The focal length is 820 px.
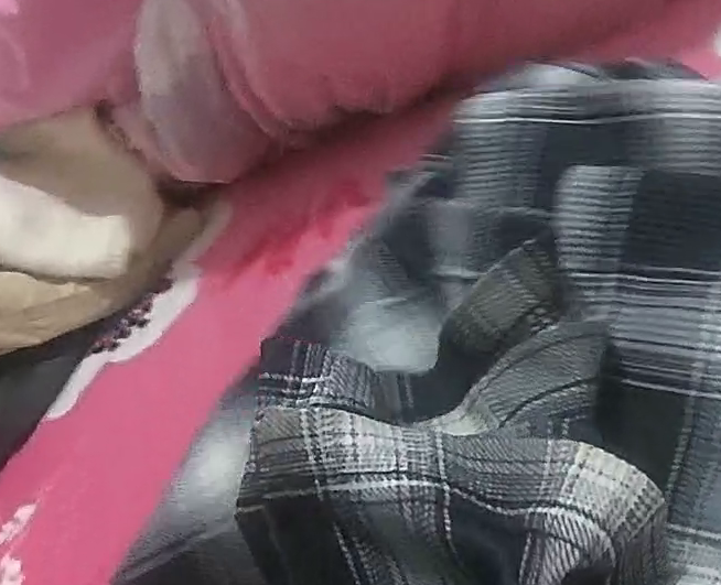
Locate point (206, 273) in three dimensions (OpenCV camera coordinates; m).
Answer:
(-0.115, -0.016, 0.612)

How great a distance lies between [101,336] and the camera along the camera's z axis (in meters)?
0.654

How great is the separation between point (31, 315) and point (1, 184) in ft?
0.489

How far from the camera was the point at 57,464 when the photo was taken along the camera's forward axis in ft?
1.706

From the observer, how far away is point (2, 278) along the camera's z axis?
0.626 m

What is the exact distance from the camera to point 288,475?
0.135 m

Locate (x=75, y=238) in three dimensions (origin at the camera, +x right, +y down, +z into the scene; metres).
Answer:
(-0.241, -0.051, 0.667)

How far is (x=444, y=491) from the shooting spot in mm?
128

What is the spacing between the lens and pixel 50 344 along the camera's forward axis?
0.641m

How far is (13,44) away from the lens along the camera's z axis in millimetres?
538

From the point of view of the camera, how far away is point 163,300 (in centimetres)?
62.7

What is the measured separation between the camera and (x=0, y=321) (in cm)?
60.6

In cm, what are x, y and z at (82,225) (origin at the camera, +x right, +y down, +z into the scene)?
(-23.8, -6.3, 67.7)
